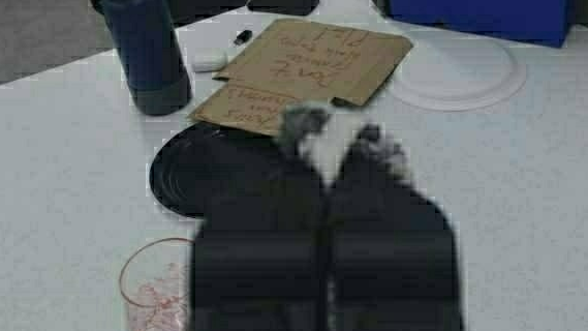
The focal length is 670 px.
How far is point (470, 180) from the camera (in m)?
0.807
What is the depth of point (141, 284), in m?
0.466
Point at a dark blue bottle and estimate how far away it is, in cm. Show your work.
Position in the image: (135, 10)
Edge pixels: (114, 39), (172, 20)
Apparent size = sqrt((172 - 114)**2 + (39 - 20)**2) = 61 px
True size ~ 8.3 cm
Distance from the camera = focal length * true size / apparent size = 670 * 8.3 / 61 = 91.2 cm
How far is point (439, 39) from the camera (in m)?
1.060
